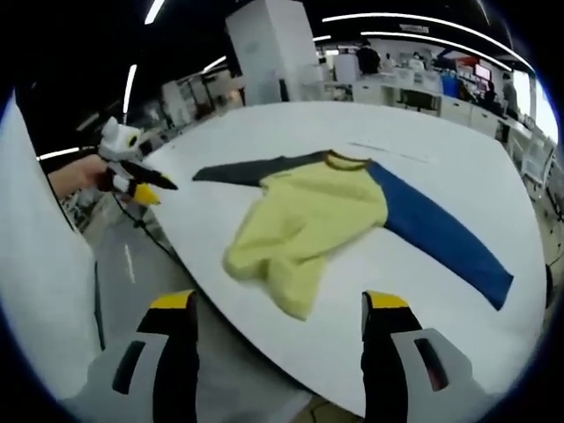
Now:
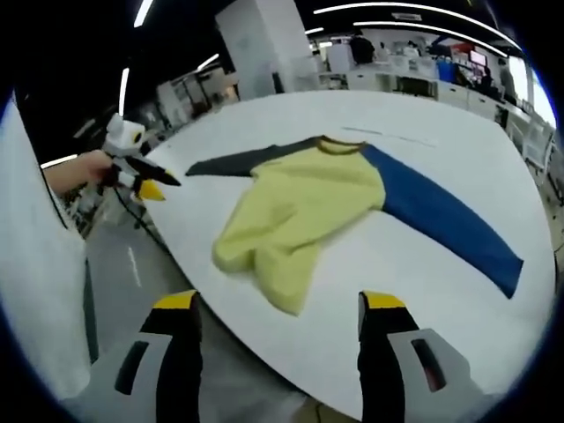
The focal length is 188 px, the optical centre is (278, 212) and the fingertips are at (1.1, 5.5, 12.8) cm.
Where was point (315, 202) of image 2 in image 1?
[323, 216]
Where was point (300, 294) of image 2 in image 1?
[307, 301]
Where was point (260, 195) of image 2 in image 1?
[271, 206]
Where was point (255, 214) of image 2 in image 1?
[265, 225]
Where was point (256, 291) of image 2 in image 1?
[266, 297]
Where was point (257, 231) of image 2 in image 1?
[267, 241]
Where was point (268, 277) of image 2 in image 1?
[280, 285]
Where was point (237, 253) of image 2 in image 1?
[249, 261]
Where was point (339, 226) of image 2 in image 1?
[345, 240]
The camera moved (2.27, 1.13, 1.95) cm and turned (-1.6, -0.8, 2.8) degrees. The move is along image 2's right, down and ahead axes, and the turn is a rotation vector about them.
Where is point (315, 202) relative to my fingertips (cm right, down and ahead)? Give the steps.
In image 1: (323, 216)
Lens distortion: too large to triangulate
Estimated depth ≈ 30.6 cm
Right of the camera = (x - centre x) * depth / focal length = (315 - 278) * 30.6 / 188 = 6.0 cm
Down from the camera = (y - centre y) * depth / focal length = (202 - 212) * 30.6 / 188 = -1.6 cm
Offset = (right, down, depth) - fingertips = (6.0, -1.6, 30.6) - (1.1, 5.5, 12.8) = (4.9, -7.1, 17.8) cm
Between the fingers? no
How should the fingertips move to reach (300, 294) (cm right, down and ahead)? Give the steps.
In image 1: (307, 301)
Lens distortion: too large to triangulate
Estimated depth ≈ 21.6 cm
Right of the camera ≈ 2.8 cm
Down from the camera ≈ 10.3 cm
Offset = (right, down, depth) - fingertips = (2.8, 10.3, 21.6) - (1.1, 5.5, 12.8) = (1.7, 4.8, 8.8) cm
Between the fingers? no
